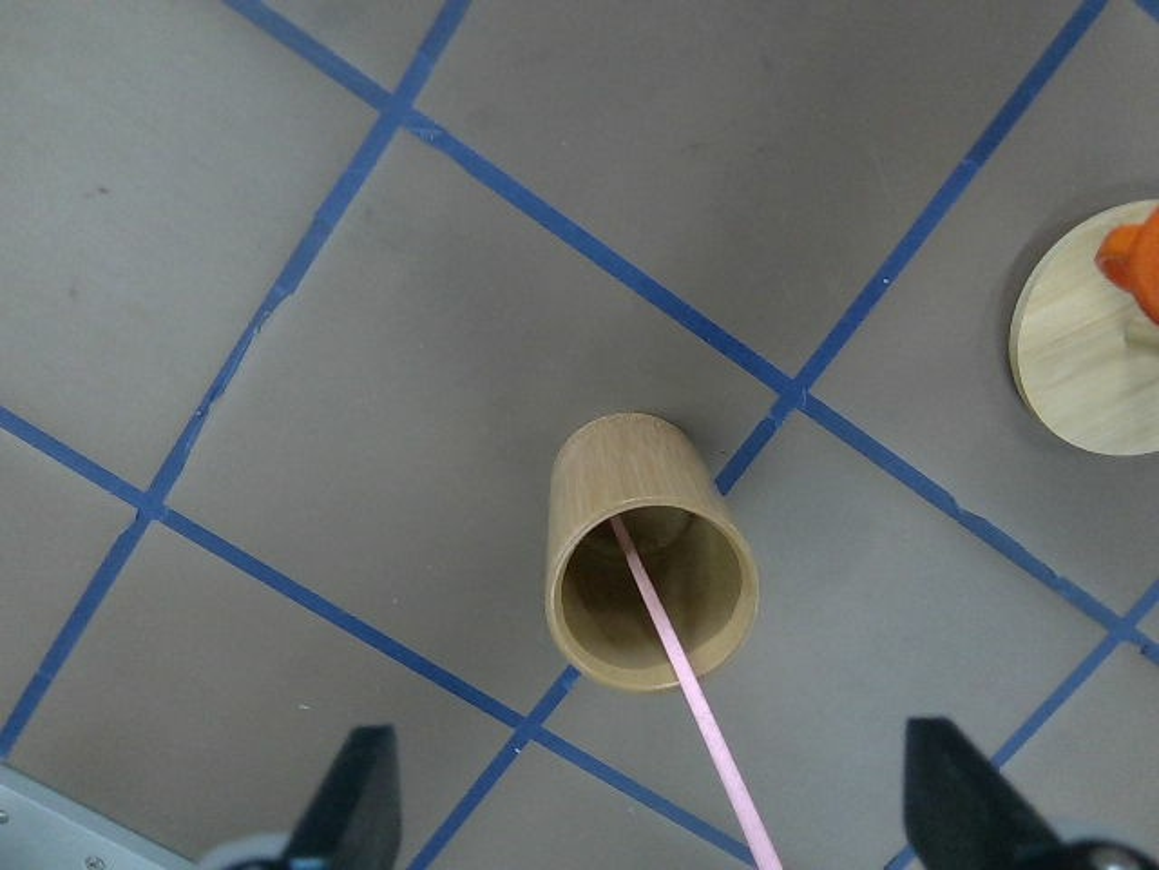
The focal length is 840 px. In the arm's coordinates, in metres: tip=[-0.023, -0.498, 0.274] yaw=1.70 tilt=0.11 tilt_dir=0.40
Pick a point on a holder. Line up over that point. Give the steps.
Holder: at (616, 463)
Going straight down, the gripper lands at: (602, 498)
Offset right in the picture ≈ 0.007 m
Offset up in the picture ≈ 0.005 m
Picture right, in the arm's axes = (cos(yaw), sin(yaw)) = (cos(1.70), sin(1.70)) = (-0.129, 0.992)
Picture up, in the arm's axes = (-sin(yaw), cos(yaw)) = (-0.992, -0.129)
Move = offset right × picture right + offset up × picture up = 0.007 × (-0.129, 0.992) + 0.005 × (-0.992, -0.129) = (-0.006, 0.006) m
Goal = tip + move = (-0.023, -0.498) + (-0.006, 0.006) = (-0.029, -0.492) m
Length of the move = √((-0.006)² + 0.006²) = 0.008 m
Lined up already (within 0.02 m)? 0.008 < 0.02, so yes
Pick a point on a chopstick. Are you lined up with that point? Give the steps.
Chopstick: at (712, 736)
Going straight down, the gripper lands at: (602, 498)
Offset right in the picture ≈ 0.035 m
Offset up in the picture ≈ -0.077 m
Picture right, in the arm's axes = (cos(yaw), sin(yaw)) = (cos(1.70), sin(1.70)) = (-0.129, 0.992)
Picture up, in the arm's axes = (-sin(yaw), cos(yaw)) = (-0.992, -0.129)
Move = offset right × picture right + offset up × picture up = 0.035 × (-0.129, 0.992) + (-0.077) × (-0.992, -0.129) = (0.072, 0.045) m
Goal = tip + move = (-0.023, -0.498) + (0.072, 0.045) = (0.049, -0.453) m
Length of the move = √(0.072² + 0.045²) = 0.085 m
Lined up (within 0.02 m)? 0.085 ≥ 0.02, so no
